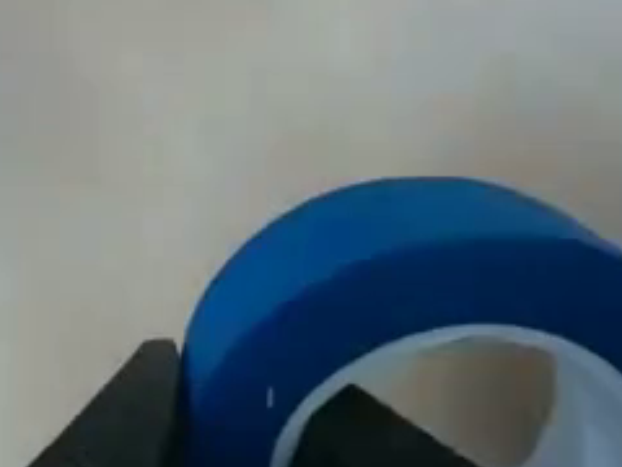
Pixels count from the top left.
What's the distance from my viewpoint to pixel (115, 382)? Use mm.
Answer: 90mm
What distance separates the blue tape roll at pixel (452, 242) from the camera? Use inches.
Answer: 3.6in
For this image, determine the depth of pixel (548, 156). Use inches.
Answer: 5.9in
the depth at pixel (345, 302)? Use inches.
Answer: 3.5in
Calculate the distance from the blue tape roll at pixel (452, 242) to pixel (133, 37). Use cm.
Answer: 9.3cm
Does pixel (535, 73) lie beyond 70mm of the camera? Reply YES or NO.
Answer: YES
